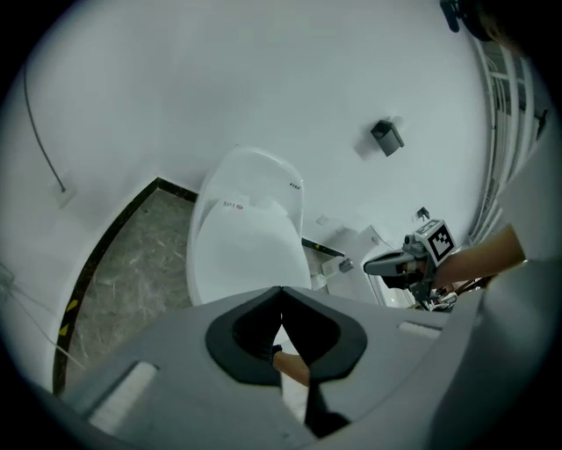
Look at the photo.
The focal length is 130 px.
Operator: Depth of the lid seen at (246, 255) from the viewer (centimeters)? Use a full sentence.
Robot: The lid seen at (246, 255) appears at a camera distance of 37.1 cm.
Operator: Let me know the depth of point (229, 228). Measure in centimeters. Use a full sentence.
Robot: The estimated depth of point (229, 228) from the camera is 38.0 cm.
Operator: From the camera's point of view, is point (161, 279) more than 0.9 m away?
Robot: no
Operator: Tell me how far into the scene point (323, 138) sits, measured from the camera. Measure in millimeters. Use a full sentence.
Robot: The camera sees point (323, 138) at a depth of 652 mm.
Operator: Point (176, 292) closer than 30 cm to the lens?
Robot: no
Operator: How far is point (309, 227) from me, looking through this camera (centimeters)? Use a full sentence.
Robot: From the viewpoint of this photo, point (309, 227) is 115.2 cm away.
